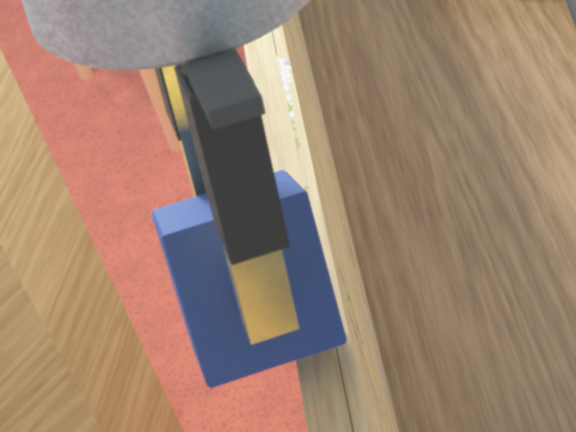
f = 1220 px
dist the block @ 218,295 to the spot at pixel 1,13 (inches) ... 100.4
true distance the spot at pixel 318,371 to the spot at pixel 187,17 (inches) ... 6.1
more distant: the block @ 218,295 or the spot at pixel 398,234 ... spot at pixel 398,234
